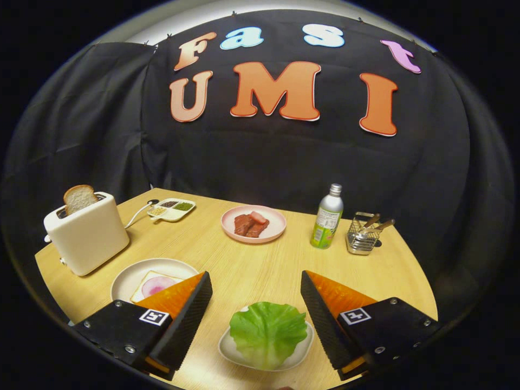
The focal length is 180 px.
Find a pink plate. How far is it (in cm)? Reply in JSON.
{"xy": [271, 234], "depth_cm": 47.4}
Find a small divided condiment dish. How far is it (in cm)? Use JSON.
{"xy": [172, 209], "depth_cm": 58.0}
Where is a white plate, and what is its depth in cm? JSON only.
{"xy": [142, 271], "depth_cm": 28.8}
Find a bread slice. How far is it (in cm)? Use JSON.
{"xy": [141, 295], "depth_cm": 21.8}
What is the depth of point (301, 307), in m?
0.259
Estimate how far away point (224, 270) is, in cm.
35.0
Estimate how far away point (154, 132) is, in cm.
89.1
